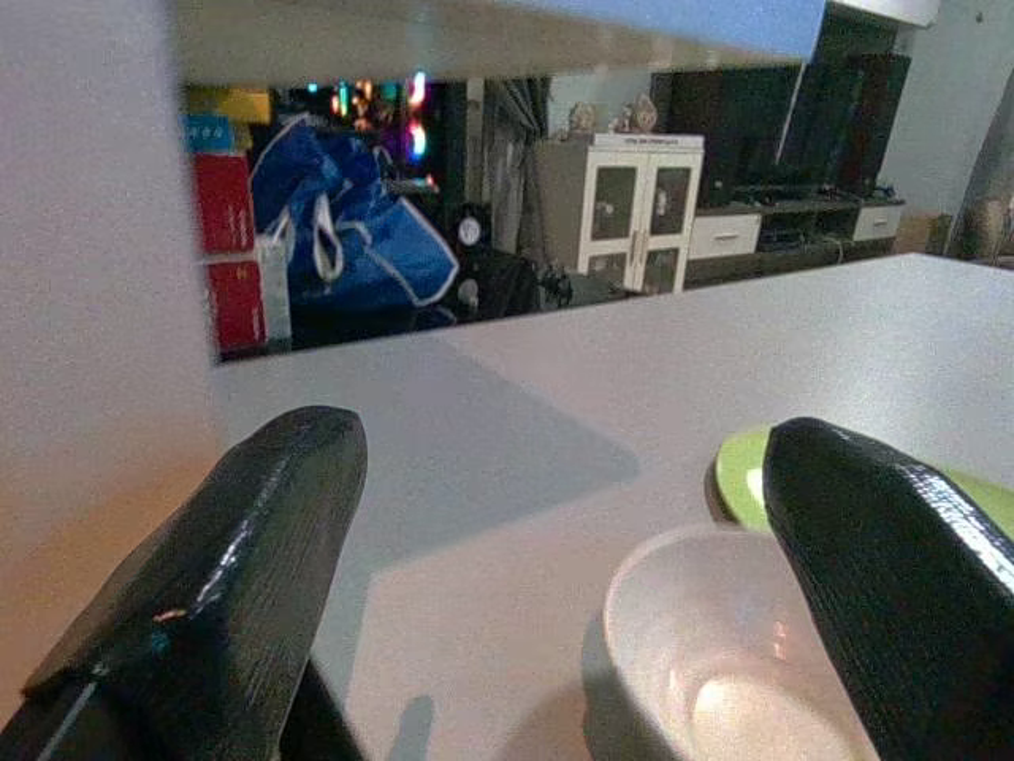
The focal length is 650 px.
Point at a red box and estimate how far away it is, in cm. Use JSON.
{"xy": [219, 173], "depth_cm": 67.7}
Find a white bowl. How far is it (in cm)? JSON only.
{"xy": [716, 650], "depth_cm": 31.8}
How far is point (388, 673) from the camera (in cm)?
33.0
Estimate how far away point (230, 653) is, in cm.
6.1
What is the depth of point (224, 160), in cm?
67.5
